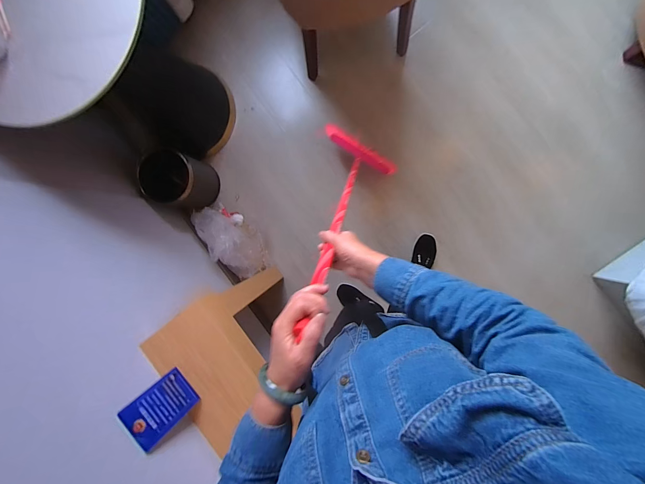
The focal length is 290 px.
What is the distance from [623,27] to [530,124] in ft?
1.230

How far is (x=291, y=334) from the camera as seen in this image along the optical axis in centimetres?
34.8

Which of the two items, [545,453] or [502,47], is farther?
[502,47]

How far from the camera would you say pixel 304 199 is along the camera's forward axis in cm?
137.1

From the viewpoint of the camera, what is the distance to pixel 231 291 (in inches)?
31.34

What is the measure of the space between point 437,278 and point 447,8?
1222 mm

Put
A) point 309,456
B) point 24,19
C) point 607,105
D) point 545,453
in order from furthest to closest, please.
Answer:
point 607,105 > point 24,19 > point 309,456 > point 545,453

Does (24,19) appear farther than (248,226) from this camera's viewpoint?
No

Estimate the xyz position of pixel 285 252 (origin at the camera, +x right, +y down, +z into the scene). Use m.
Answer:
(-0.177, 0.051, 1.382)

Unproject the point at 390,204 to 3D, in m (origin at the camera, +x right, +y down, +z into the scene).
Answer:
(0.296, -0.163, 1.264)

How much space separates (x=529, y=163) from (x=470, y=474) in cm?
132.4

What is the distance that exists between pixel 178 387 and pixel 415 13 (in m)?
1.477

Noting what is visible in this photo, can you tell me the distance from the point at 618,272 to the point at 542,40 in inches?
35.02

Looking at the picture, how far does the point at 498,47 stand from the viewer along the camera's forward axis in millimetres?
1130

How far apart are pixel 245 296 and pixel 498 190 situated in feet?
3.668

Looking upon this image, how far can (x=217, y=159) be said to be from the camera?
1355 millimetres

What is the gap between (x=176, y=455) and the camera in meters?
0.680

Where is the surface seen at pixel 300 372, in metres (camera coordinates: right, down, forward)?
(-0.026, 0.150, 0.332)

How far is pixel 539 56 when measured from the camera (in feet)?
3.621

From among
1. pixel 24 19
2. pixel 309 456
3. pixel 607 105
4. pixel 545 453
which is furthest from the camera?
pixel 607 105

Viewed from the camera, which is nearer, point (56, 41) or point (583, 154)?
point (56, 41)

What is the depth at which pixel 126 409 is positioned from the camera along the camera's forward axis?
559 millimetres

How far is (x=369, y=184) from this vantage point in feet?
4.034
